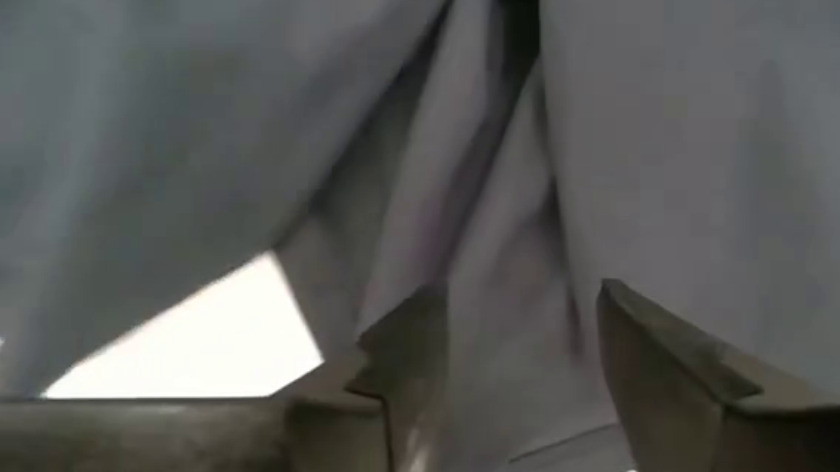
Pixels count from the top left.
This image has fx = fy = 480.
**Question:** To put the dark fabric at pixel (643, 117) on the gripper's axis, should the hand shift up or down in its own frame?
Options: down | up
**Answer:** up

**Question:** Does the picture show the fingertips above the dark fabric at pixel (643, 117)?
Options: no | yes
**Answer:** no

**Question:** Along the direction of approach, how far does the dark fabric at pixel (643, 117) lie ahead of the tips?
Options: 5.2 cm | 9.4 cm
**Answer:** 5.2 cm

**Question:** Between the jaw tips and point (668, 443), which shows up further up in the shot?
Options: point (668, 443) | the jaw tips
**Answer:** the jaw tips

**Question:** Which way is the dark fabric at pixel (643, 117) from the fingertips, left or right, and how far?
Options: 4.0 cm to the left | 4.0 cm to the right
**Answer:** 4.0 cm to the right

